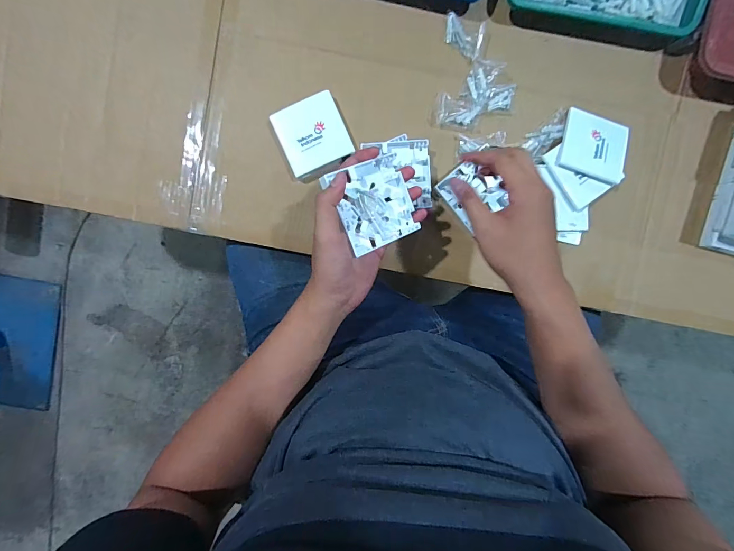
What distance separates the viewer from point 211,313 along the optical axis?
1.273 m

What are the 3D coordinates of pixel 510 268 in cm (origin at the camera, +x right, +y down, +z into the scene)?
(13.5, -0.7, 34.2)

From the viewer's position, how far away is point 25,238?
1.233 m

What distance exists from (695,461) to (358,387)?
1.717 metres

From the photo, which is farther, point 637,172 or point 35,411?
point 35,411

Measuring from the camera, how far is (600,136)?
0.467 metres

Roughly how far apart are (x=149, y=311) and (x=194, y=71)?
100.7cm

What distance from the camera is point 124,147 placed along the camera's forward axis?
502mm

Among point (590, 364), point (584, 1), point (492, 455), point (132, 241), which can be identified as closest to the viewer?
point (492, 455)

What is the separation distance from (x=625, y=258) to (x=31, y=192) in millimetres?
807

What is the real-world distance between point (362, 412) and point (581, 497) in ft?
0.716

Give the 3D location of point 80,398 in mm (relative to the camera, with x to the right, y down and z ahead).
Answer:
(-1005, 431, 1267)

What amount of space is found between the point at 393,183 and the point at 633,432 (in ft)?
1.121

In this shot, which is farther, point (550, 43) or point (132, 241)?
point (132, 241)

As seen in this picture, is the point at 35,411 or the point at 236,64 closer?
the point at 236,64

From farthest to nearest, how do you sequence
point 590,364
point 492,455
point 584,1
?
point 584,1
point 590,364
point 492,455

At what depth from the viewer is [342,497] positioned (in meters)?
0.249

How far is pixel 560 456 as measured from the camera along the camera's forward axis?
34.5 cm

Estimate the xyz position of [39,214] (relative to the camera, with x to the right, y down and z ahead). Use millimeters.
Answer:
(-1097, -205, 1212)

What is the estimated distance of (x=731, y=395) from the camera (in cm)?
122.3

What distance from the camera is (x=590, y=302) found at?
1.615 ft

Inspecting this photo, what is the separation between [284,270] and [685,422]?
1.607m

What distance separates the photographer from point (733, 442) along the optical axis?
1.305 m
